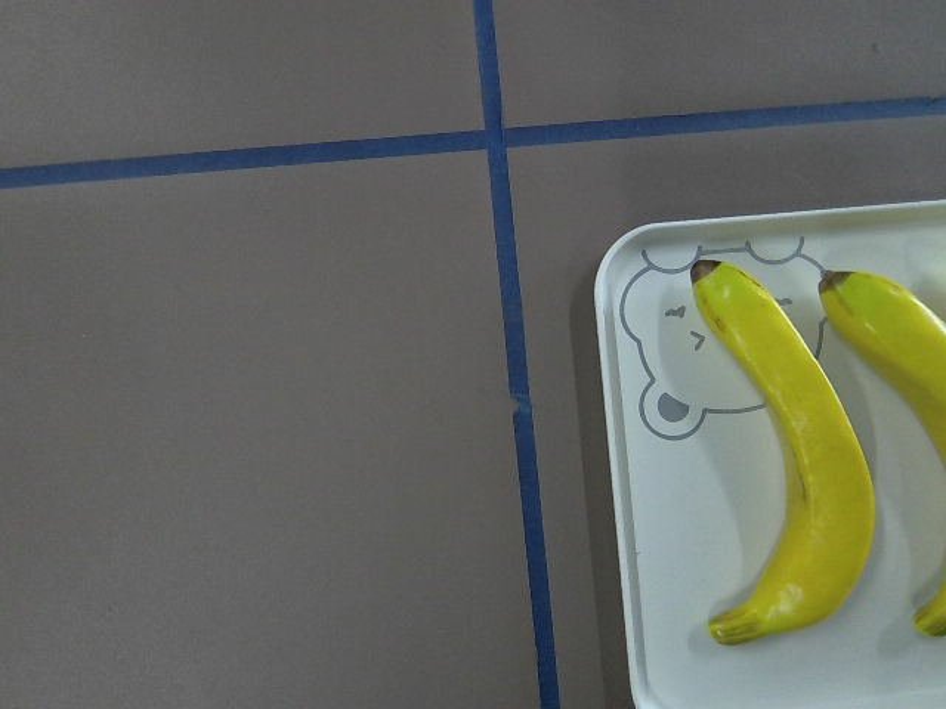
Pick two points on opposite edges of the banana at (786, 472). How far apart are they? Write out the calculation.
Real span ≈ 16.2 cm
Edge pixels: (778, 305), (794, 630)
Span in pixels = √((794 - 778)² + (630 - 305)²) = 325 px
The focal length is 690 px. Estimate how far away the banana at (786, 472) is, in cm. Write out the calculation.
Distance = focal length · real span / span in pixels = 690 · 16.2 / 325 = 34.4 cm
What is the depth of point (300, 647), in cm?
34.6
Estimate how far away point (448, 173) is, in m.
0.348
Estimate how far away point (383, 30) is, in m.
0.345
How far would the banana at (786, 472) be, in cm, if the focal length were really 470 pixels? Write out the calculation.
Distance = focal length · real span / span in pixels = 470 · 16.2 / 325 = 23.4 cm
